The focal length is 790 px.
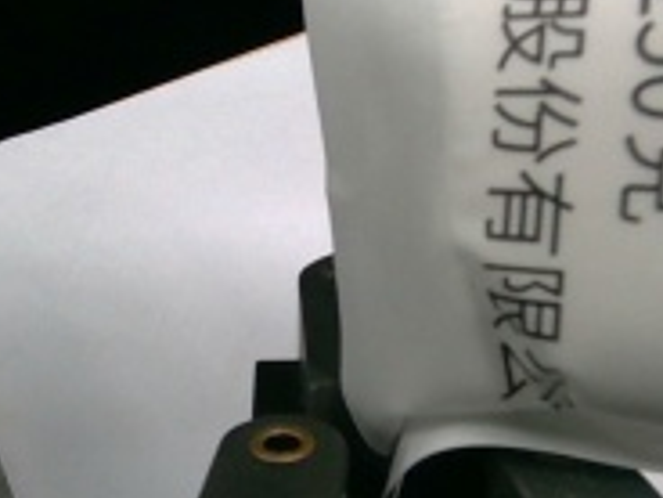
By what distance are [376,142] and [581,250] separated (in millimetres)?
20

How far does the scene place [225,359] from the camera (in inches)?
9.99

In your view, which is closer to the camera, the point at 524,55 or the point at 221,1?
the point at 524,55

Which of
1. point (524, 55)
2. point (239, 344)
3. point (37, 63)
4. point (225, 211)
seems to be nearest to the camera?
point (524, 55)

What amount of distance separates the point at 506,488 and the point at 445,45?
0.132 feet

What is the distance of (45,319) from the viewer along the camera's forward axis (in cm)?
28.0

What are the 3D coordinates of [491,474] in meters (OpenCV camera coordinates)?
(0.016, 0.022, 0.076)

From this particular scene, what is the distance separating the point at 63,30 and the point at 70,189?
66.7cm

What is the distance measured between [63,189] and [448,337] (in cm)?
30.5

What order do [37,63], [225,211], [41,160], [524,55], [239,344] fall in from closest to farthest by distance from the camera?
[524,55]
[239,344]
[225,211]
[41,160]
[37,63]

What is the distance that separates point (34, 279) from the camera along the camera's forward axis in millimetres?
298

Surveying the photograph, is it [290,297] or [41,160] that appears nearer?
[290,297]

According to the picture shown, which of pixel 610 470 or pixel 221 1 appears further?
pixel 221 1

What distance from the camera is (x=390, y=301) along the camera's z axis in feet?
0.244

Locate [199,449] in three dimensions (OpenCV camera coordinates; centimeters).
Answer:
(-3.8, 5.8, 22.6)

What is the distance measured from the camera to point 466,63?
64mm

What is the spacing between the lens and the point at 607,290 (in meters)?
0.065

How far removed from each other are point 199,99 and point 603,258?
1.183 feet

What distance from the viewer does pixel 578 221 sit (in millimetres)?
65

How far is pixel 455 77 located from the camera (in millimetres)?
65

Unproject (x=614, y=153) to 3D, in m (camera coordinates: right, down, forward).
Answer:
(0.022, -0.007, 0.063)

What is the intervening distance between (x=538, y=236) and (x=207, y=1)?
1.025 meters

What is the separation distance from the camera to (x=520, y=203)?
6.6cm
